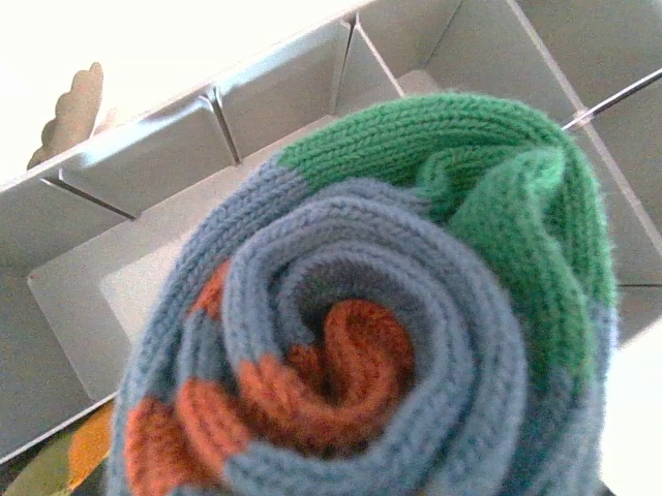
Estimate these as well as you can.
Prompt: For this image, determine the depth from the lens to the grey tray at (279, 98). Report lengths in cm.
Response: approx. 17.6 centimetres

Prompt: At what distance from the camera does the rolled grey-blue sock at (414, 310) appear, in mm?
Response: approx. 64 millimetres

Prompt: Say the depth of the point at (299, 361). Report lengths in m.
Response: approx. 0.067 metres

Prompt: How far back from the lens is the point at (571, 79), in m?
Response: approx. 0.189 metres

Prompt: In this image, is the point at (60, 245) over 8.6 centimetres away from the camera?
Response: yes

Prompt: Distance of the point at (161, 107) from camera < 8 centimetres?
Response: no

